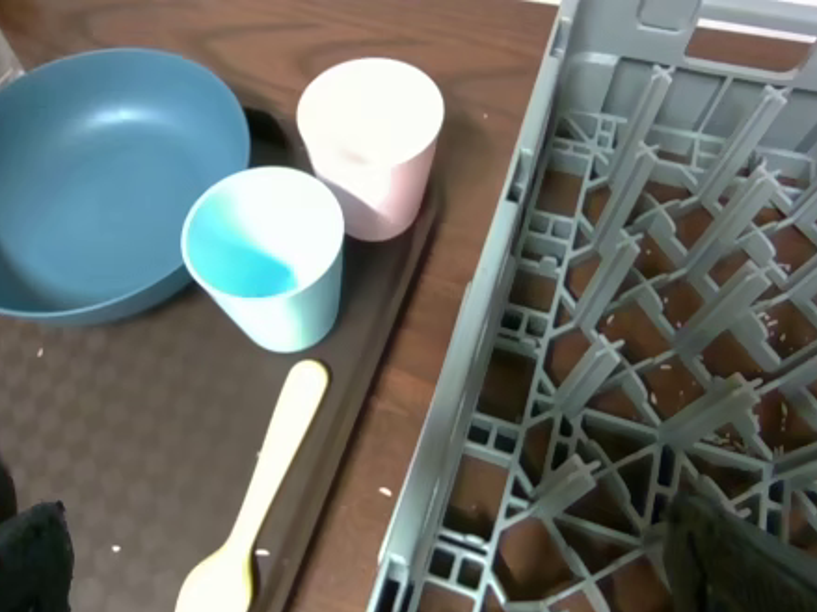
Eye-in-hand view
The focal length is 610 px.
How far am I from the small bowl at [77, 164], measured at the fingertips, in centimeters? 40.3
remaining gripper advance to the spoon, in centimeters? 14.2
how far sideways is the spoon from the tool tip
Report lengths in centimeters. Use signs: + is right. -6.7
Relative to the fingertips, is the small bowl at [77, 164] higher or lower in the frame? higher
